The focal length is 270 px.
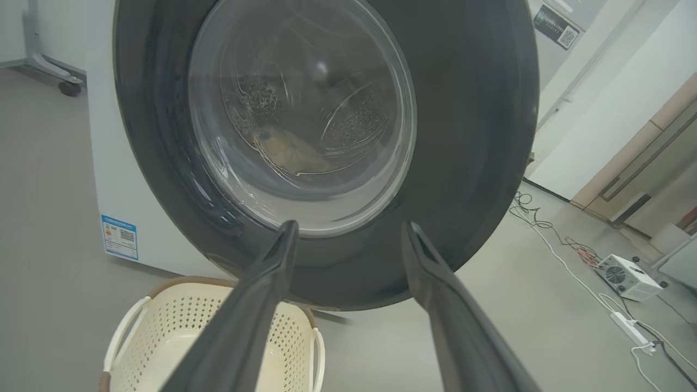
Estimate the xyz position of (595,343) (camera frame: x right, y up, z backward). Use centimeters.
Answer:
(109.0, -67.0, -110.2)

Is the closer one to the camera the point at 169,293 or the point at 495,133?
the point at 495,133

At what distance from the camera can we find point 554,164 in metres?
3.24

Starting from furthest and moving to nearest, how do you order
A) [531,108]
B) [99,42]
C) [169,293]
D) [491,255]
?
[491,255], [169,293], [99,42], [531,108]

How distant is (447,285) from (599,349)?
1588 millimetres

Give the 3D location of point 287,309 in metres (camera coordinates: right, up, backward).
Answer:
(-0.112, -0.230, -0.509)

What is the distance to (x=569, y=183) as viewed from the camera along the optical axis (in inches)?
132.54

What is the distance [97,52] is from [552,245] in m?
2.39

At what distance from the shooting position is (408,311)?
0.80 m

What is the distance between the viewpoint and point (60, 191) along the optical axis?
64.5cm

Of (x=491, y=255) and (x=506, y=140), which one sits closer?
(x=506, y=140)

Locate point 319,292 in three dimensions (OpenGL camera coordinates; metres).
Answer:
(-0.035, -0.135, -0.351)

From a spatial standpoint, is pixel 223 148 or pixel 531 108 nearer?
pixel 531 108

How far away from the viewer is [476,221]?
265mm

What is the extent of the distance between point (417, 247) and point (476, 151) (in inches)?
8.08

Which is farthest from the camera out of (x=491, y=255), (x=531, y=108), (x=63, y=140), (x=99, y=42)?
(x=491, y=255)

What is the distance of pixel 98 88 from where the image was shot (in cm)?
35.6

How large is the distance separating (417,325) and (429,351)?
79 millimetres

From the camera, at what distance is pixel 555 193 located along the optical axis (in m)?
3.46

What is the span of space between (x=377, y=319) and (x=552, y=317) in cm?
90.6

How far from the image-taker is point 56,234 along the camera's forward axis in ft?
1.83

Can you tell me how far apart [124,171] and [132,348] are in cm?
27.4

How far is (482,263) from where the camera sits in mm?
1212
